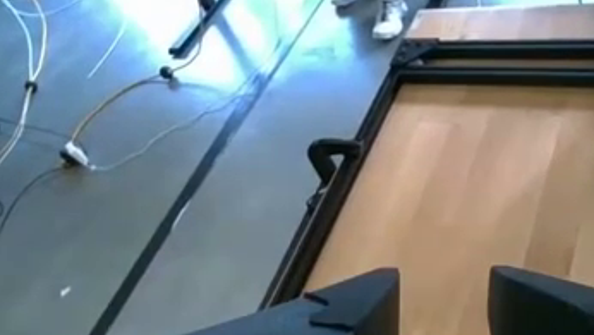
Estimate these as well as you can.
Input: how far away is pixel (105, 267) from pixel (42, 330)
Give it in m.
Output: 0.25 m
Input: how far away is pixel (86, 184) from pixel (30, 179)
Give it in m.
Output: 0.29 m
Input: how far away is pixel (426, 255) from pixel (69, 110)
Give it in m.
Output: 2.22 m
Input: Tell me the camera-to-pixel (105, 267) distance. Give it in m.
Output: 1.84 m
